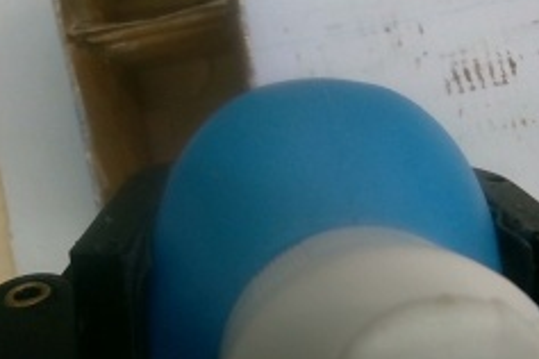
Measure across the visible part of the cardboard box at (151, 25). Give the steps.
Actual size ≈ 10.1 cm
Edge pixels: (66, 46), (234, 5)
Size in the image = √((234 − 66)² + (46 − 5)²) = 173 px
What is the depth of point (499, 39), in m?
0.464
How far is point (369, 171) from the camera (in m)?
0.082
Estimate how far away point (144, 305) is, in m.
0.084
